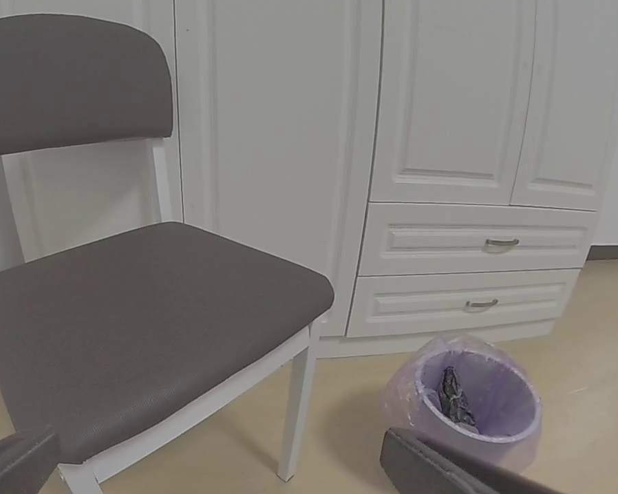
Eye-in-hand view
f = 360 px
depth of pixel (x=340, y=385)
About 34.8 inches.
What's the camera depth reading for pixel (x=127, y=234)?
About 21.5 inches.
What's the distance from my viewpoint to pixel (x=33, y=338)?
About 11.0 inches.
Which one's further back, pixel (x=279, y=170) or pixel (x=420, y=269)?
Pixel (x=420, y=269).
What's the distance to pixel (x=139, y=382) from the camera position?
About 10.2 inches.
How far from the camera would you say pixel (x=331, y=338) is?
About 37.0 inches.
